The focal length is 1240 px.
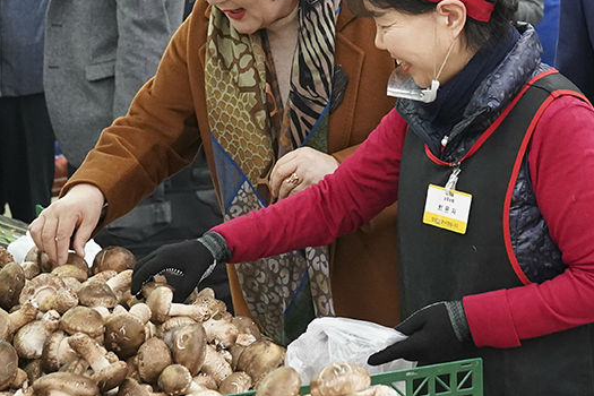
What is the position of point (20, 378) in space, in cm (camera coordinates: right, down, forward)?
(-38, 25, 176)

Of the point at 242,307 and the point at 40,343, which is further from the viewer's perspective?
the point at 242,307

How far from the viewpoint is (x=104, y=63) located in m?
3.55

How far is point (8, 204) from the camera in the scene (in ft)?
17.3

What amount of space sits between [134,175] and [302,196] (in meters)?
0.42

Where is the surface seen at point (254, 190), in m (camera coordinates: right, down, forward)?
(-0.08, -0.01, 2.32)

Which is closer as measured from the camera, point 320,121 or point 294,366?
point 294,366

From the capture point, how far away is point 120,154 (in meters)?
2.37

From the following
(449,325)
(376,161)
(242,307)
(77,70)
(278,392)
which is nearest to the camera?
(278,392)

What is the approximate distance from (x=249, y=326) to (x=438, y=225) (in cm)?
37

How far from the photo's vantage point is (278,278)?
2.31 m

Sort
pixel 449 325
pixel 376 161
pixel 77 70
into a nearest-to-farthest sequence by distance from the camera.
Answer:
pixel 449 325, pixel 376 161, pixel 77 70

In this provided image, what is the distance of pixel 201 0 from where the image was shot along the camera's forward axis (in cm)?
234

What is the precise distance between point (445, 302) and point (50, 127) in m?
3.76

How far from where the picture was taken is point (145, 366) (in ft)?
5.74

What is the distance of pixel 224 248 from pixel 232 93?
1.10ft

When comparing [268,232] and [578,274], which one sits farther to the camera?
[268,232]

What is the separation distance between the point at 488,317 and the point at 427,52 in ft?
1.26

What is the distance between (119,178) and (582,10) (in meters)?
0.91

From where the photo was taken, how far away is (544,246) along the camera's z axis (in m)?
1.77

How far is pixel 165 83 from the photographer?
2.40 m

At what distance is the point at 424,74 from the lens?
1793 millimetres

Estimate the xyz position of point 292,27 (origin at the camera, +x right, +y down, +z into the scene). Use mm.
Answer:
(-8, -307, 2240)
